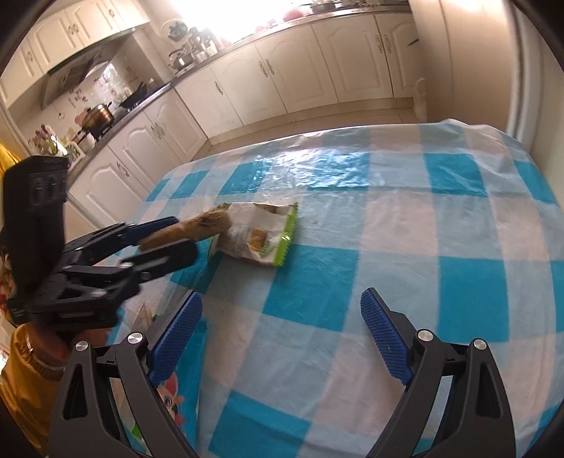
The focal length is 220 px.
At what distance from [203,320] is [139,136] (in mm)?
1621

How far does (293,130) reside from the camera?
4.839 ft

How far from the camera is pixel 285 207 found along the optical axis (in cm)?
17.3

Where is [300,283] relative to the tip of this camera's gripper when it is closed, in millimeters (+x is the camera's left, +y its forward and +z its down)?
(-10, 14, -3)

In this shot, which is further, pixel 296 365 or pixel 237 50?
pixel 237 50

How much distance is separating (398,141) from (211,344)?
0.249 m

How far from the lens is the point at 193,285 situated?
0.580ft

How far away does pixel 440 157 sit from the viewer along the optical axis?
15.7 centimetres

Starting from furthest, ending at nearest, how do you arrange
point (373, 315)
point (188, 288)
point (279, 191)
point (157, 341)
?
1. point (279, 191)
2. point (188, 288)
3. point (373, 315)
4. point (157, 341)

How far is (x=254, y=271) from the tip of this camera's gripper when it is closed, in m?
0.041

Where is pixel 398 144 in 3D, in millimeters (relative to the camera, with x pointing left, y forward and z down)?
(-117, 186, -91)

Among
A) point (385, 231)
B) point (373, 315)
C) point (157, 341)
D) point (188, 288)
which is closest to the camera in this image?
point (157, 341)

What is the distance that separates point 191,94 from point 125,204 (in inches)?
41.90

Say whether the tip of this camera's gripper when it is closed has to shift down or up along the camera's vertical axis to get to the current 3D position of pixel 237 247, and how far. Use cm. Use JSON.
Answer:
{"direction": "up", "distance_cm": 2.6}

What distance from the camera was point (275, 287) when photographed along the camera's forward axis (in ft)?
0.485

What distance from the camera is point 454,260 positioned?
10.8 centimetres

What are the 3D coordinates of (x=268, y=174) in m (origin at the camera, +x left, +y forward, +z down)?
(0.016, 0.232, -0.065)

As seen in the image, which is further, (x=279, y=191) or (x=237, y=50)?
(x=237, y=50)

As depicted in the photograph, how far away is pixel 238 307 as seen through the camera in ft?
0.488

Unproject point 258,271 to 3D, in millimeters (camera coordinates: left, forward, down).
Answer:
(19, 161, 28)

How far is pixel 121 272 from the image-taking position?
9.3 cm

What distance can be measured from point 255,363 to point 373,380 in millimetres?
72

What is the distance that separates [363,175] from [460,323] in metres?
0.143

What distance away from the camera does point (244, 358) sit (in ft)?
0.403

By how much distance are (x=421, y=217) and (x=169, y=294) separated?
8.87 inches

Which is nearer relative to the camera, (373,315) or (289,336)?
(373,315)

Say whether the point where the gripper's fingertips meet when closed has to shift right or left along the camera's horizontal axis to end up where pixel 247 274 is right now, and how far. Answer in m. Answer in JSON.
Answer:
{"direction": "left", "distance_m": 0.029}
